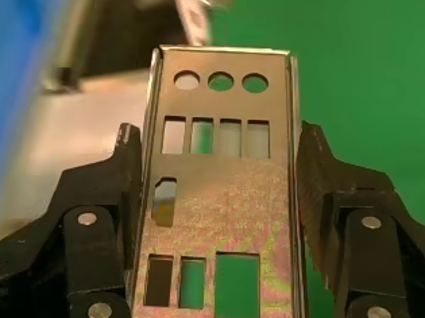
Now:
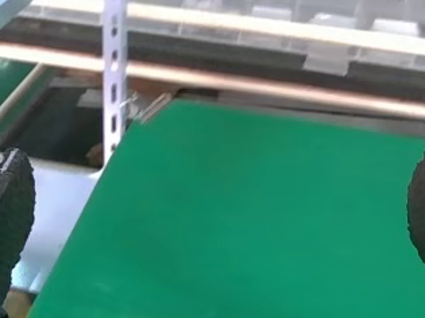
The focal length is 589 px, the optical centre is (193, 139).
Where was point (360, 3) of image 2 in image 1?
out of view
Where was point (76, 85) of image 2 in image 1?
out of view
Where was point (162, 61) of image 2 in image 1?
out of view
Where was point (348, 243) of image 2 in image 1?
out of view
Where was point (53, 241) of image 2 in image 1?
hidden
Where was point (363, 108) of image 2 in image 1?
out of view
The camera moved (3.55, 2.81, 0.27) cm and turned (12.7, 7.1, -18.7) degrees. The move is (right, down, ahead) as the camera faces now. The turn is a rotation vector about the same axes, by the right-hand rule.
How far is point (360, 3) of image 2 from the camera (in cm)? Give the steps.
In image 1: out of view, so can't triangulate
Estimated depth ≈ 113.8 cm
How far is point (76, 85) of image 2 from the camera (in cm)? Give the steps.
In image 1: out of view, so can't triangulate
Estimated depth ≈ 167.7 cm
